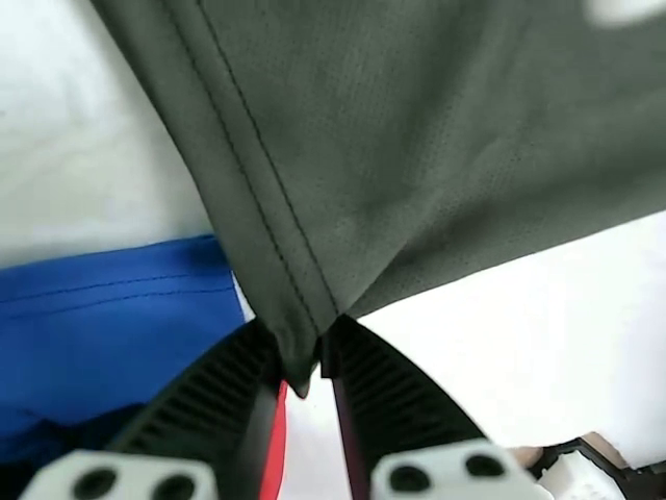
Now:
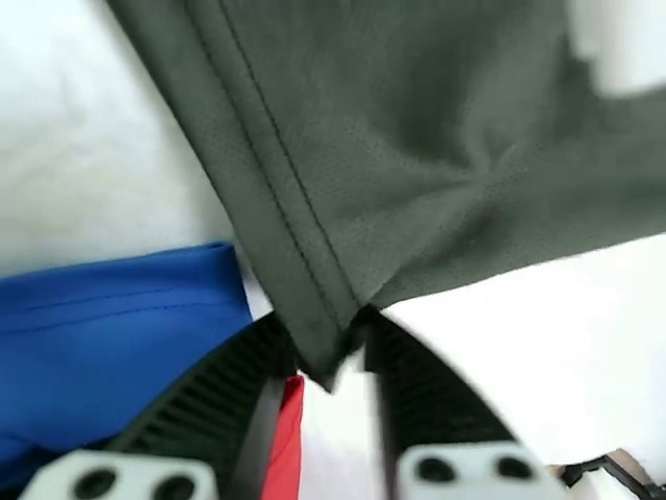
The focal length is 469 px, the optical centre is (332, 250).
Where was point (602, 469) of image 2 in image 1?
[577, 452]
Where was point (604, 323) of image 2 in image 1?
[569, 310]
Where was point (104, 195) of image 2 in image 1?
[102, 191]
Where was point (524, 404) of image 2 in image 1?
[498, 387]
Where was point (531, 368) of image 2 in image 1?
[502, 352]
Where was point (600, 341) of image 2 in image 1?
[567, 327]
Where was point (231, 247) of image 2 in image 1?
[218, 239]
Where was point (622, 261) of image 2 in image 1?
[583, 252]
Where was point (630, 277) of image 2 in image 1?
[591, 267]
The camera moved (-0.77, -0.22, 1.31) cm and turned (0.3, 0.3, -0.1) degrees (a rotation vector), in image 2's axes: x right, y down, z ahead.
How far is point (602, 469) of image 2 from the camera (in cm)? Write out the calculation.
In image 1: (577, 452)
Lens distortion: small
With the camera's turn undone = (577, 452) rotated by (-0.3, -0.3, 0.1) degrees = (574, 455)
Shift in x = 574 - 602 = -28 px
Pixels from centre = 574 - 332 = 242 px
Depth = (focal length · move right - pixels from centre · move ahead) / shift = (469 · (-0.77) - 242 · 1.31) / (-28) = (-361.13 - 317.02) / (-28) = -678.15 / (-28) = 24.2 cm
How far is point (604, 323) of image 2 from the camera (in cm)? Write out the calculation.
In image 1: (569, 310)
Lens distortion: small
With the camera's turn undone = (569, 310) rotated by (-0.3, -0.3, 0.1) degrees = (566, 313)
Shift in x = 566 - 604 = -38 px
Pixels from centre = 566 - 332 = 234 px
Depth = (focal length · move right - pixels from centre · move ahead) / shift = (469 · (-0.77) - 234 · 1.31) / (-38) = (-361.13 - 306.54) / (-38) = -667.67 / (-38) = 17.6 cm
